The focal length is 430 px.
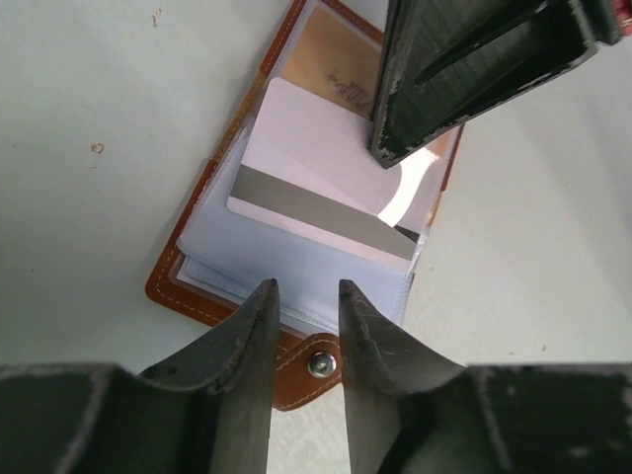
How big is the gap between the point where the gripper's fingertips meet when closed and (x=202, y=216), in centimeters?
4.8

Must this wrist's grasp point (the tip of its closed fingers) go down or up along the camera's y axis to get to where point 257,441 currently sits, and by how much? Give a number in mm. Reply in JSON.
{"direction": "down", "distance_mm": 24}

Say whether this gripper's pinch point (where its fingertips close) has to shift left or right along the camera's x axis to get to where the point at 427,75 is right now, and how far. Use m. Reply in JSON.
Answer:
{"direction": "right", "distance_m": 0.043}

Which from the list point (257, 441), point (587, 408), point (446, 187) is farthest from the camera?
point (446, 187)

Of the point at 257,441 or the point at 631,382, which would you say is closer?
the point at 631,382

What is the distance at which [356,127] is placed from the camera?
0.179 meters

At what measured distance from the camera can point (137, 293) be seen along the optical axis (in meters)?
0.149

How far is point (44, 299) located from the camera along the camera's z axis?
0.449ft

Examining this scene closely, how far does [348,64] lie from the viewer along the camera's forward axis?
185 millimetres

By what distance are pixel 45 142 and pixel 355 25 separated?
0.454 ft

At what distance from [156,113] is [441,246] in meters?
0.141

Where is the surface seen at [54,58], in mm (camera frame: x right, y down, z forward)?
(-92, -63, 148)

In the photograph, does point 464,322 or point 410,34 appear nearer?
point 410,34

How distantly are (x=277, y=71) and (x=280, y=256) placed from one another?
2.98 inches

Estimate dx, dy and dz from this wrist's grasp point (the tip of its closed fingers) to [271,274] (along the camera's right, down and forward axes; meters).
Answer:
(-0.015, -0.004, 0.015)

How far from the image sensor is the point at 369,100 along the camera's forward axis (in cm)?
18.6

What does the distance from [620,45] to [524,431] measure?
0.368m

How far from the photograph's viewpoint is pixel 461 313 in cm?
20.8

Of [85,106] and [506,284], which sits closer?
[85,106]

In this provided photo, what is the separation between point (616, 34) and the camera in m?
0.128

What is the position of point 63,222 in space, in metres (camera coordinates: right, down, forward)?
(-0.086, -0.005, 0.142)

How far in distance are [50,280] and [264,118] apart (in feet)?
0.307

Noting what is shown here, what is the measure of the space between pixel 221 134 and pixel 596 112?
0.250 m

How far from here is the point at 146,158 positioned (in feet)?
0.513

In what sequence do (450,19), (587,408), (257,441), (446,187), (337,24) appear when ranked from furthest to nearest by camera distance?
(446,187) → (337,24) → (450,19) → (257,441) → (587,408)

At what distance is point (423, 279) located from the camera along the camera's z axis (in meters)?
0.201

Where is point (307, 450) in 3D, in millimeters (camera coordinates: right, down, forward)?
(-3, 85, 167)
